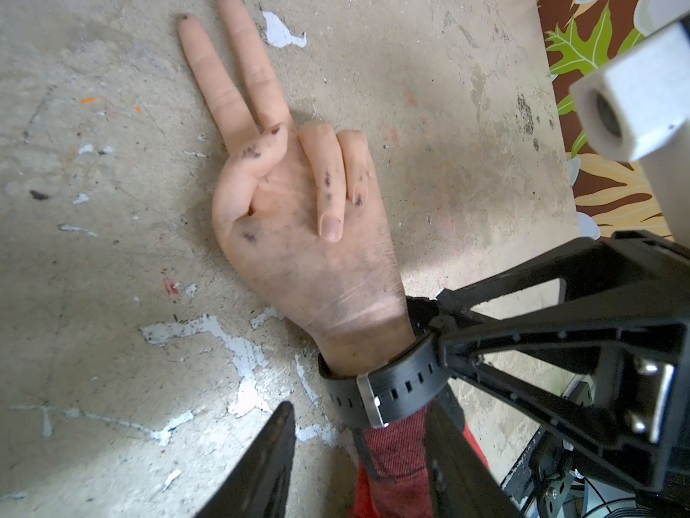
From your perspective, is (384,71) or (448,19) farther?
(448,19)

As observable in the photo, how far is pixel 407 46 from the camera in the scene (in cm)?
26.3

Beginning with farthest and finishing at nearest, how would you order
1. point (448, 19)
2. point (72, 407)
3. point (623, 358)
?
point (448, 19) > point (72, 407) > point (623, 358)

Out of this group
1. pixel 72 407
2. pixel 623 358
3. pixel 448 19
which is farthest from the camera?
pixel 448 19

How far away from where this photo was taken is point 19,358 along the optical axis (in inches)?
4.46

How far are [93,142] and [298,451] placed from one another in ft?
0.57

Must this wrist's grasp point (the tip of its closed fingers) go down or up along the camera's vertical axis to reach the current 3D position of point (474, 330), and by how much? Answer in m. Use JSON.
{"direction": "up", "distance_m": 0.021}

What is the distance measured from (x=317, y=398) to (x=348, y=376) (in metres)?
0.06

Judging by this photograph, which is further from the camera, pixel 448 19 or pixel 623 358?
pixel 448 19

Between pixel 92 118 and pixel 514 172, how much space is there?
41.2 cm

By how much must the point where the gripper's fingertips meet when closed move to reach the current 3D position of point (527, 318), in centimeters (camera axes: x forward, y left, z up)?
(1.3, -6.5, 2.7)

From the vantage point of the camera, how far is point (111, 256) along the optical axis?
0.13 m

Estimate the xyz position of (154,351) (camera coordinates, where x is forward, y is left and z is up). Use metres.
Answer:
(0.136, 0.084, -0.039)

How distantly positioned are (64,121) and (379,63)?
0.21 meters

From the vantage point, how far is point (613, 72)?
9.2 centimetres

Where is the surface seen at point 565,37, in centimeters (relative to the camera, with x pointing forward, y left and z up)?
(53.6, -43.4, 40.7)

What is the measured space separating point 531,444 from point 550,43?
0.69 m

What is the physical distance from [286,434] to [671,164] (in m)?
0.15

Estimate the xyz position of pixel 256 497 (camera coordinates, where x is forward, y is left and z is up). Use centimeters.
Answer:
(6.4, 1.9, -4.8)

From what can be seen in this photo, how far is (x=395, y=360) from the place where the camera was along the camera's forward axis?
5.00 inches

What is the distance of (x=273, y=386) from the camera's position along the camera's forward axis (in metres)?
0.16

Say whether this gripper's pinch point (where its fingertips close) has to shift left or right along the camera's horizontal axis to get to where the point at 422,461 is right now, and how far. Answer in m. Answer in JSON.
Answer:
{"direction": "right", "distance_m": 0.030}

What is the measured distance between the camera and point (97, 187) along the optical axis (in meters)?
0.13

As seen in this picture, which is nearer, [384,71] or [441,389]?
[441,389]

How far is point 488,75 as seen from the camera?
354mm

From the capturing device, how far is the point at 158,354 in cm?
13.6

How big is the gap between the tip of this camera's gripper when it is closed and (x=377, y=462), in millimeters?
60
